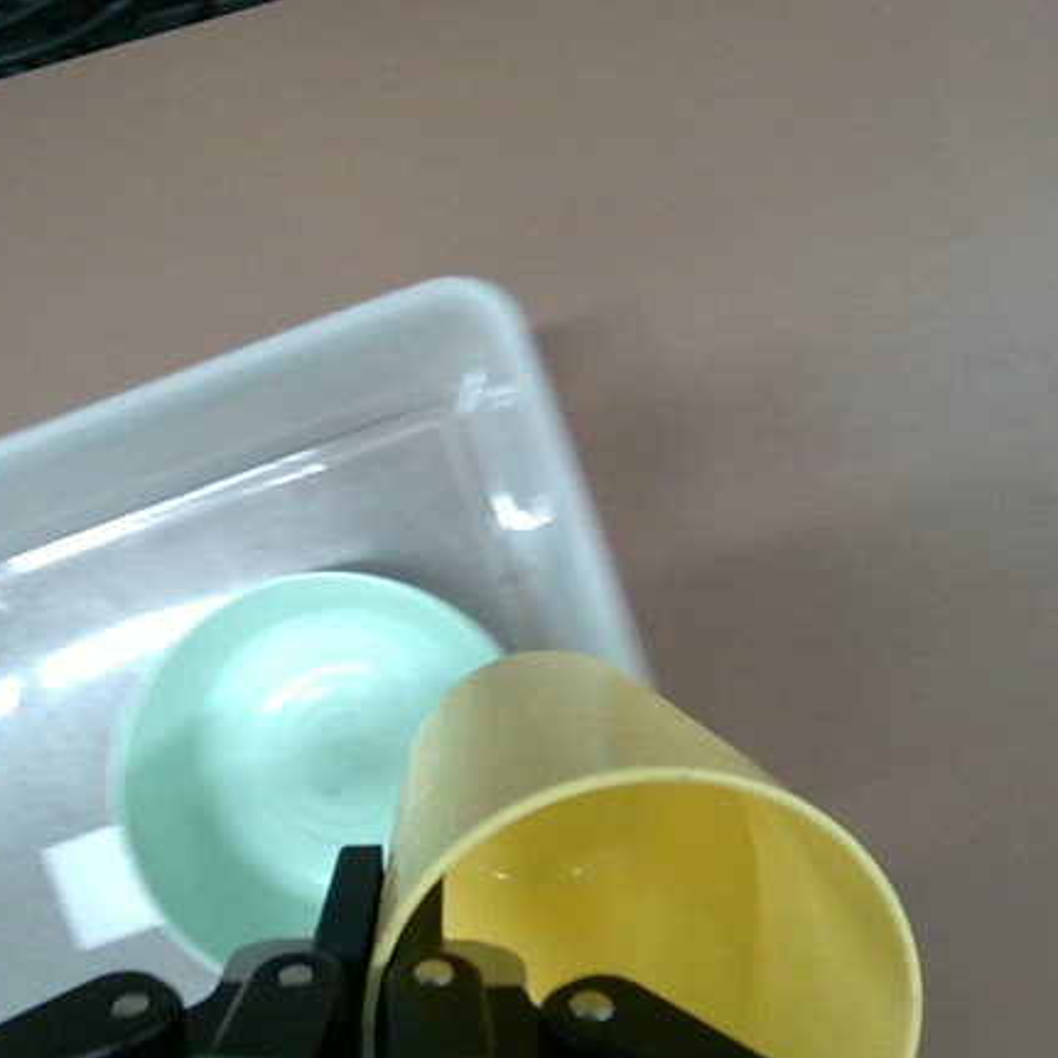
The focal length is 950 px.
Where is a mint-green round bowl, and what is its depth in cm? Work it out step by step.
Pixel: (268, 730)
Endpoints: (168, 922), (375, 577)
Size in the image = sqrt((375 - 168)^2 + (922 - 577)^2) = 402 px
Real size: about 11.7 cm
Distance = focal length * real size / size in the image = 950 * 11.7 / 402 = 27.6 cm
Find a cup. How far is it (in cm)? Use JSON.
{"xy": [600, 838], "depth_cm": 21.0}
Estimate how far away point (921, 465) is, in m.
0.306
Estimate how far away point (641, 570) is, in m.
0.306
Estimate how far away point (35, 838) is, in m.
0.306
